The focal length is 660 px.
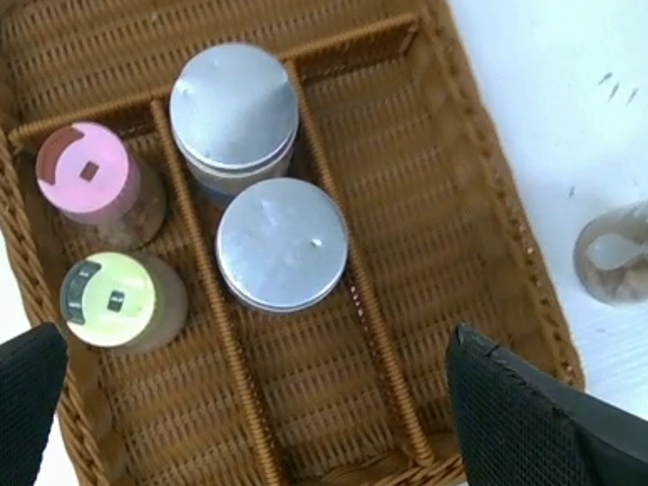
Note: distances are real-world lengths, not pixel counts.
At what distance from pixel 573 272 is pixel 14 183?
0.368m

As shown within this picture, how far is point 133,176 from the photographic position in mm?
337

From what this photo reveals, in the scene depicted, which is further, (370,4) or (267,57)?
(370,4)

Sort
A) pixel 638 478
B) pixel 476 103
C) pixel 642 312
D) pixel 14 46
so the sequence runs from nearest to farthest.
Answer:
pixel 638 478
pixel 476 103
pixel 14 46
pixel 642 312

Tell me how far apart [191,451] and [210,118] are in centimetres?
22.9

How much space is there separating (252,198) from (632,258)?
245 millimetres

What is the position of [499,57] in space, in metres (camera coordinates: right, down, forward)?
(0.124, -0.131, 0.479)

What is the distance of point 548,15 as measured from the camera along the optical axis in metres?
0.488

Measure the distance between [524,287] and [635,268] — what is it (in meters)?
0.066

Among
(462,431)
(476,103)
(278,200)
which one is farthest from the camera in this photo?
(476,103)

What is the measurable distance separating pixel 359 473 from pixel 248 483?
72mm

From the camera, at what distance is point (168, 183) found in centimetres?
43.2

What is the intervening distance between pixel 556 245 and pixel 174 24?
0.996ft

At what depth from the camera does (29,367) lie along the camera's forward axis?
12.4 centimetres

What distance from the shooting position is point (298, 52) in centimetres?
39.9

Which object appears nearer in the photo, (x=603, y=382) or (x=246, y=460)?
(x=246, y=460)

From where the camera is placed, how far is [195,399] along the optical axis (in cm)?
41.9

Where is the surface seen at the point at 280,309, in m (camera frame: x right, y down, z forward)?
(-0.019, 0.029, 0.284)

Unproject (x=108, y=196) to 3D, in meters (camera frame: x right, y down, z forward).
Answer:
(-0.108, -0.023, 0.323)

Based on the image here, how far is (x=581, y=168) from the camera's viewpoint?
1.557ft

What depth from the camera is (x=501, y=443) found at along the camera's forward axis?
0.111 m

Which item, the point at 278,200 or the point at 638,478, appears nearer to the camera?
the point at 638,478

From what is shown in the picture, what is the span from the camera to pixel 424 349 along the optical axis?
43.6 centimetres
